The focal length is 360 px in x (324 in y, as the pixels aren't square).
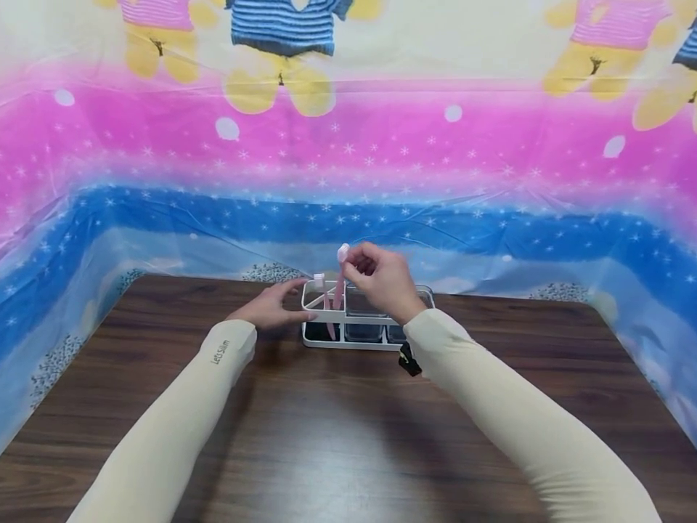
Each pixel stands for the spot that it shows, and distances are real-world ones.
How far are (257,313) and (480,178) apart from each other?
46.2cm

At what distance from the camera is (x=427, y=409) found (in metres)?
0.582

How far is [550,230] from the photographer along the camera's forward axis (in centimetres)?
70.4

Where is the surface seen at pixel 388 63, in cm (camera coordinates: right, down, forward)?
(5.8, -32.6, 54.6)

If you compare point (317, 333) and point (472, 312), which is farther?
point (472, 312)

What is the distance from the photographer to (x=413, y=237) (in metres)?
0.735

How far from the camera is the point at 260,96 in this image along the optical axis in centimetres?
55.3

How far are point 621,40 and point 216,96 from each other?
58.2 cm

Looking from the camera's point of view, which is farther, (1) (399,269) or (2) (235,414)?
(2) (235,414)

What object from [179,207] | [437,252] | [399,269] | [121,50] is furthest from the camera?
[437,252]

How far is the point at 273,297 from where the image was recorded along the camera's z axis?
572 mm

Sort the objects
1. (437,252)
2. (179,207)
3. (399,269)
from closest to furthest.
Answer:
(399,269), (179,207), (437,252)

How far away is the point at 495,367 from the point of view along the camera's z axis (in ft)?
1.245

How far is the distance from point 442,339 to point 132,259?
2.233ft

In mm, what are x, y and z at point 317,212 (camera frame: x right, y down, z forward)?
(-59, -101, 684)

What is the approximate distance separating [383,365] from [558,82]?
0.567 meters

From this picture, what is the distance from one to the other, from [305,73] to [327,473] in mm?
634

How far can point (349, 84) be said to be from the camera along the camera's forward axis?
1.812ft

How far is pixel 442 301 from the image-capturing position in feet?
2.638

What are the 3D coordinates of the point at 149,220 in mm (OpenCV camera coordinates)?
(-399, -91, 708)

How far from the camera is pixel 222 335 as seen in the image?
454 millimetres

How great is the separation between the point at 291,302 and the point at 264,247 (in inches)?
5.67
